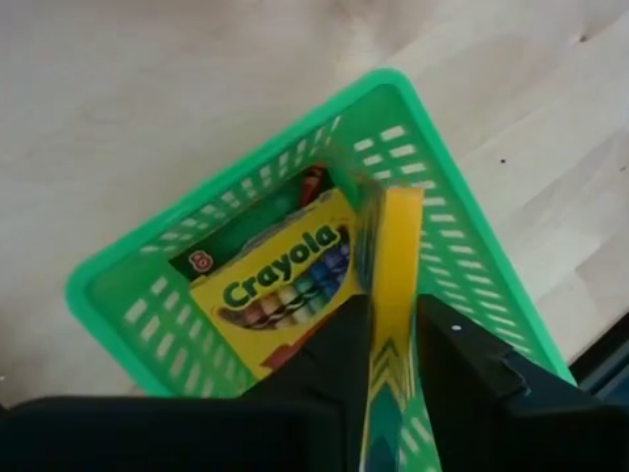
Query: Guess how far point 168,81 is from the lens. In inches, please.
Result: approx. 6.6 inches
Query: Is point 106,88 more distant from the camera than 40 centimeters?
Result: nope
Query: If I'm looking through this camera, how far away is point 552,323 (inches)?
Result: approx. 8.5 inches
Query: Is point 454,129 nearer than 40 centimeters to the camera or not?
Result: yep
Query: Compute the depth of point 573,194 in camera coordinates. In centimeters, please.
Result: approx. 20.8 centimeters
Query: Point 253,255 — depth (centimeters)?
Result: approx. 16.5 centimeters
